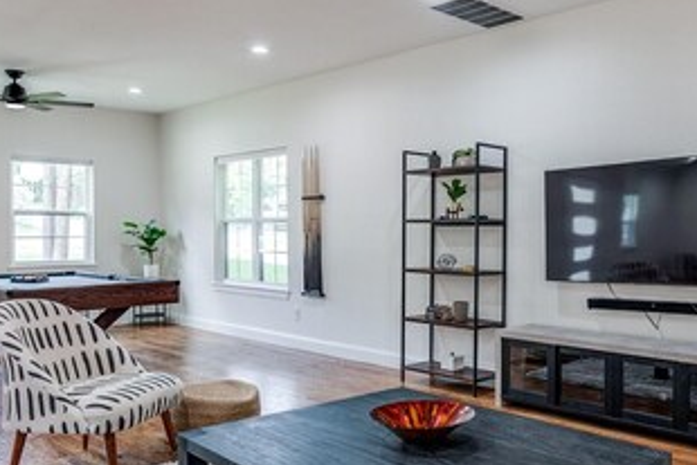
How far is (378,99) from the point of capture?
20.0ft

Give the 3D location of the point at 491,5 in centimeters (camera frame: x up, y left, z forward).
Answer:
(152, -97, 457)

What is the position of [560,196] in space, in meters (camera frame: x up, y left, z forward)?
(0.24, -1.44, 4.51)

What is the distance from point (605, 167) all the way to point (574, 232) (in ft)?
1.57

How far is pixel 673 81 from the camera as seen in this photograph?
4.00 m

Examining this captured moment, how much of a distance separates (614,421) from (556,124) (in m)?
2.03

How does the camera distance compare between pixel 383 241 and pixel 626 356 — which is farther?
pixel 383 241

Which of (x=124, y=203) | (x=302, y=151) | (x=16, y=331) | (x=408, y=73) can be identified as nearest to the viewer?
(x=16, y=331)

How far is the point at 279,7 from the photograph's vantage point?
15.8ft

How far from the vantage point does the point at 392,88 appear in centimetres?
596

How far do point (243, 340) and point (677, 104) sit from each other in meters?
5.10

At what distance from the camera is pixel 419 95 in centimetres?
570

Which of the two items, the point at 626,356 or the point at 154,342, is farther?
the point at 154,342

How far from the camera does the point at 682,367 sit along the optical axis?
140 inches

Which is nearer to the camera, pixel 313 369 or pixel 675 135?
pixel 675 135

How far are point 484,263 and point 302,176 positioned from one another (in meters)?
2.41

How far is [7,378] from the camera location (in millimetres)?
3363

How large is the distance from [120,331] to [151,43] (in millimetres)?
3933

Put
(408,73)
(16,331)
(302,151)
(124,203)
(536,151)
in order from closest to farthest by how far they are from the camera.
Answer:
(16,331)
(536,151)
(408,73)
(302,151)
(124,203)

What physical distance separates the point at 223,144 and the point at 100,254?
220 centimetres

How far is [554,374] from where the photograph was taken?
4.26 metres

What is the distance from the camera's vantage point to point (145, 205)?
929 centimetres

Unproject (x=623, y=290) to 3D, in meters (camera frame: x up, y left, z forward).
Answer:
(-0.38, -1.78, 4.24)
